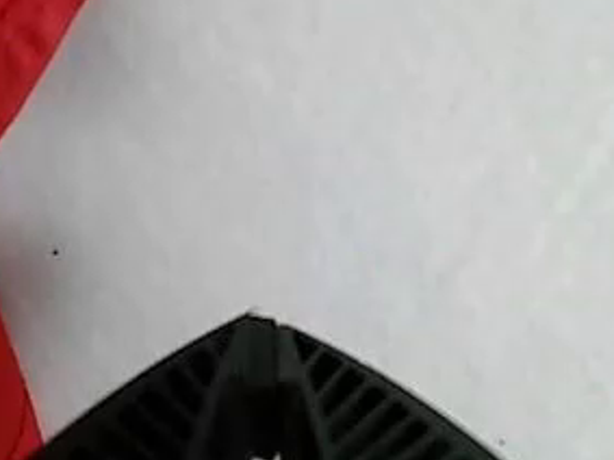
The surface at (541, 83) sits 5.9 in from the camera.
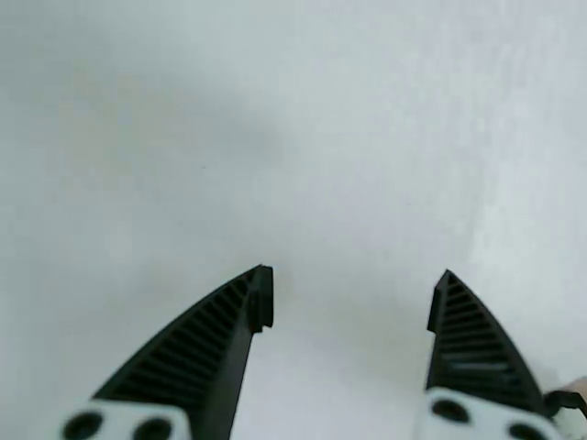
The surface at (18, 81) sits 8.0 in from the camera.
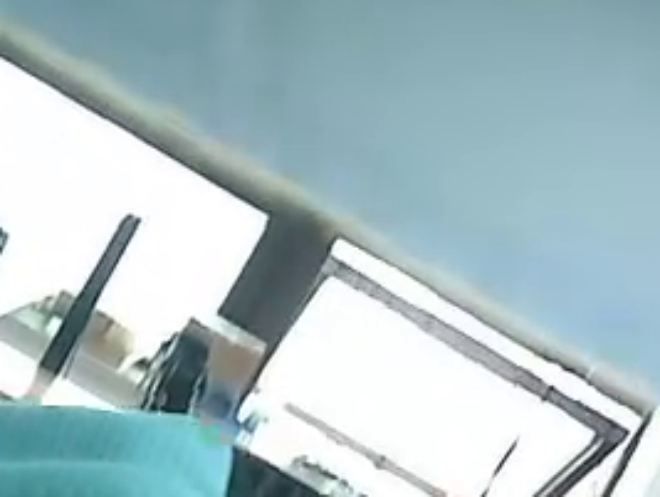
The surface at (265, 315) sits 92.3 in from the camera.
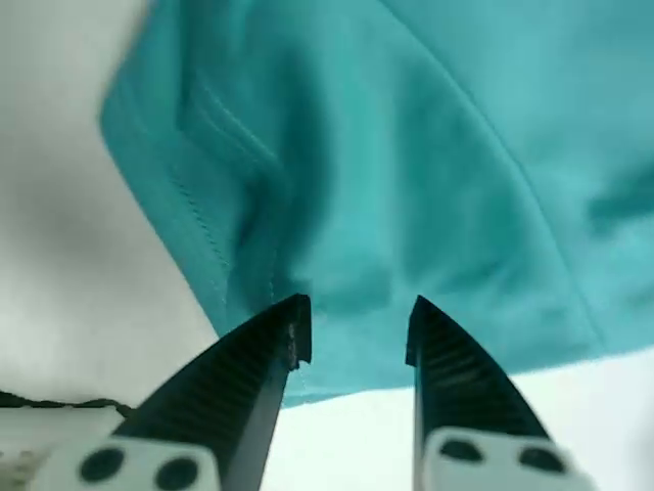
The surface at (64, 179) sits 4.9 in from the camera.
